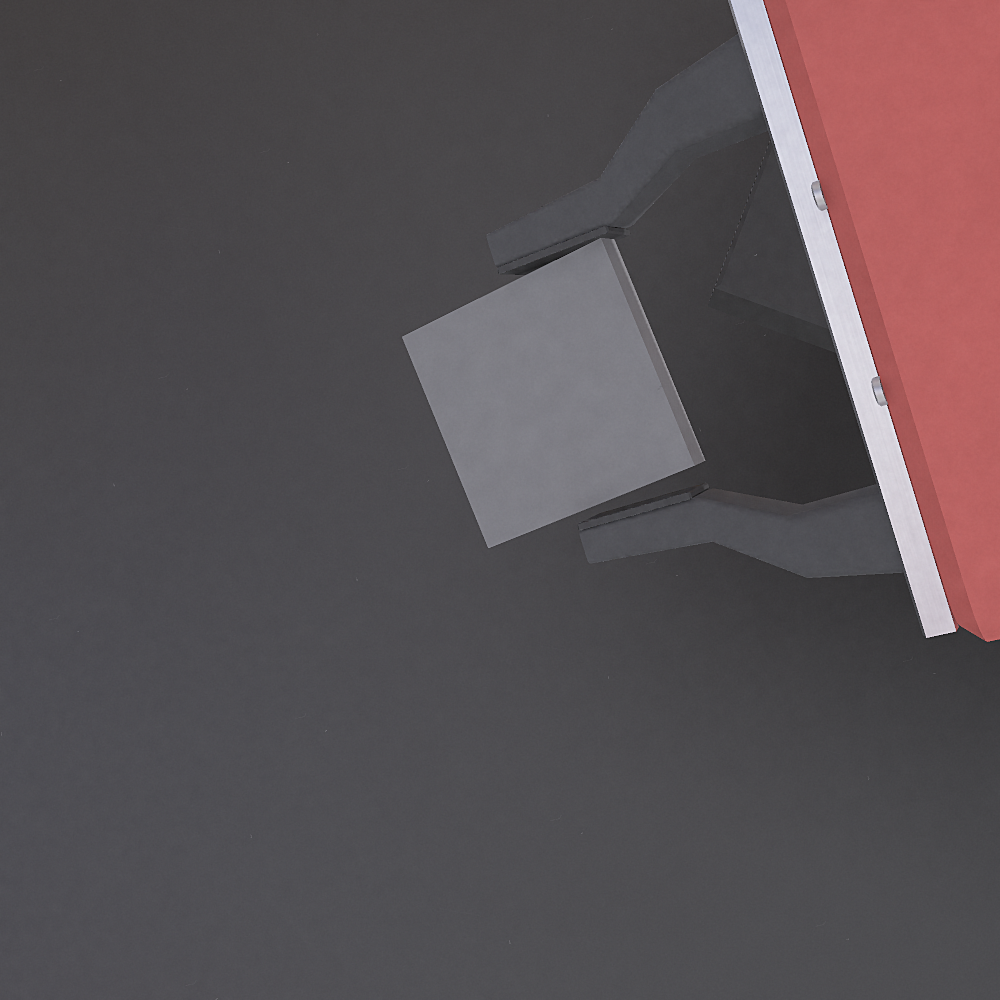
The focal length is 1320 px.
1. Please report the distance between the lens and the tile at pixel (553, 394). Measure in centimeters.
Looks like 25.2 centimeters.
2. Work out whether the spot at (957, 278) or the spot at (397, 832) is the more distant one.
The spot at (397, 832) sits farther back.
3. What distance is there between the tile at pixel (553, 394) and the spot at (957, 278) (centimeters)?
Approximately 7.7 centimeters.
4. The spot at (787, 106) from the spot at (833, 358), distance (centimeters)?
About 106.8 centimeters, straight-line.
5. Could you figure out which of the spot at (787, 106) and the spot at (818, 350) is farther away?
The spot at (818, 350) is more distant.
6. Which is farther out, the spot at (869, 325) or the spot at (833, 358)?
The spot at (833, 358) lies farther out.
7. how far away is the spot at (679, 59) from the camera in this shot
Measure in centimeters.
About 131.3 centimeters.
8. Judging from the image, how far is the spot at (818, 350) from the spot at (397, 832) (centimeters)?
About 59.4 centimeters.
